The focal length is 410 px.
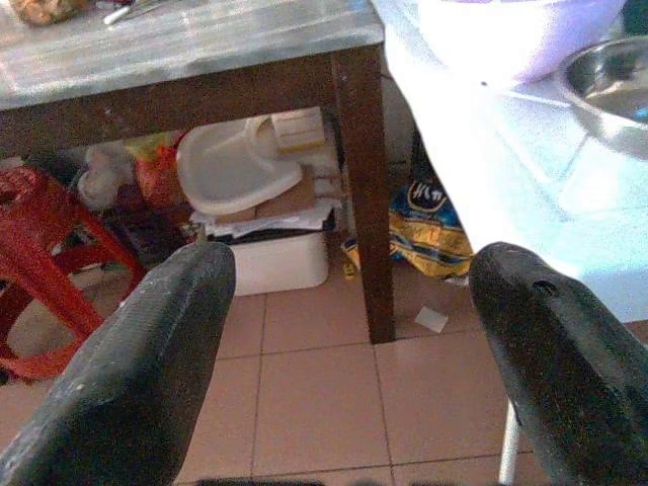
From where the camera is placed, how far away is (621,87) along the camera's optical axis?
0.258 meters

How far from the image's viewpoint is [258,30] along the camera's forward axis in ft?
1.779

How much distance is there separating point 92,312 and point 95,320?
22mm

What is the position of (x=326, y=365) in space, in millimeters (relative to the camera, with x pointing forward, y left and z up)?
(949, 8, -278)

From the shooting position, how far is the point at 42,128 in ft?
1.820

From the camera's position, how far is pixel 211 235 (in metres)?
0.989

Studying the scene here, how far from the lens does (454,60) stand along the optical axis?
0.310m

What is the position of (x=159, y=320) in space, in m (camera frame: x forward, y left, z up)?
(0.065, 0.027, -0.012)

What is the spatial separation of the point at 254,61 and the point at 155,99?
0.148 meters

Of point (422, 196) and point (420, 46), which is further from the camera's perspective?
point (422, 196)

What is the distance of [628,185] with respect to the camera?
0.200 meters

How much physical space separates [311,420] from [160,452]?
0.870m

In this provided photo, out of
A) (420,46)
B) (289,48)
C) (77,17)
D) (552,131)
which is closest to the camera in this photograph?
(552,131)

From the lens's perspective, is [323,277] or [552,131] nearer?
[552,131]

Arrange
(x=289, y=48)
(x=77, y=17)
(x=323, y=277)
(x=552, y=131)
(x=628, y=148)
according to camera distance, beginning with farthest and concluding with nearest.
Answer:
(x=323, y=277) → (x=77, y=17) → (x=289, y=48) → (x=552, y=131) → (x=628, y=148)

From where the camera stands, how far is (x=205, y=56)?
496 millimetres

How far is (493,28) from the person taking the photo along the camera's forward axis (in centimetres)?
26.0

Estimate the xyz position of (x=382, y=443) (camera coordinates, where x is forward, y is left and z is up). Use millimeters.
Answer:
(811, -102, -393)

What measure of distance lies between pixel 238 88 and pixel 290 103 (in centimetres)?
7.0

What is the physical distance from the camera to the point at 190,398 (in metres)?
0.072

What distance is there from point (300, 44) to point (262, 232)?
0.546m

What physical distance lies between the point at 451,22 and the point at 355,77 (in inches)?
10.40

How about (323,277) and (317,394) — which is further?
(323,277)
